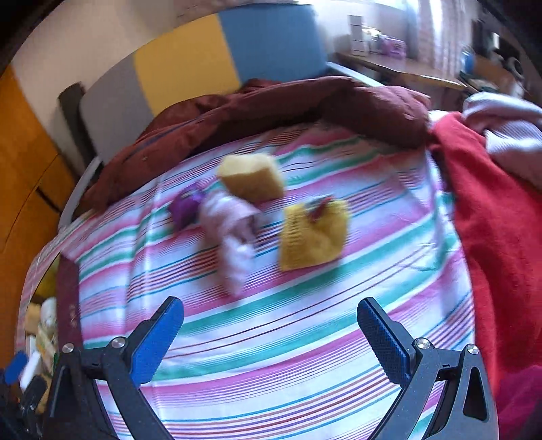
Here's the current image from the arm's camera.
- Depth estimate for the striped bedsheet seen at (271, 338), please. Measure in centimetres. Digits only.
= 16.8
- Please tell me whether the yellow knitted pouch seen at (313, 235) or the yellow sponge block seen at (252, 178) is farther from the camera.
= yellow sponge block
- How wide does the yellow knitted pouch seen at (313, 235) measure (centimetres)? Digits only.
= 6.3
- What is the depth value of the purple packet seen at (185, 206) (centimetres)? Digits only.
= 24.2
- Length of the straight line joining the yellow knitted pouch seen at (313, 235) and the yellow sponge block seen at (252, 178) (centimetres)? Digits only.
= 8.8
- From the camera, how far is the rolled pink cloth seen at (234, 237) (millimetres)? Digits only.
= 191
